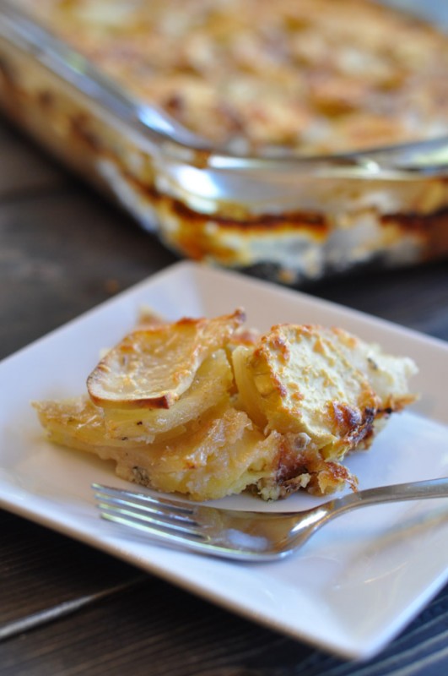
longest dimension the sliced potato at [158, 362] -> Approximately 56 millimetres
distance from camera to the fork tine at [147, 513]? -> Approximately 406 millimetres
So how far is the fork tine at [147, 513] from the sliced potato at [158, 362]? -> Approximately 59 millimetres
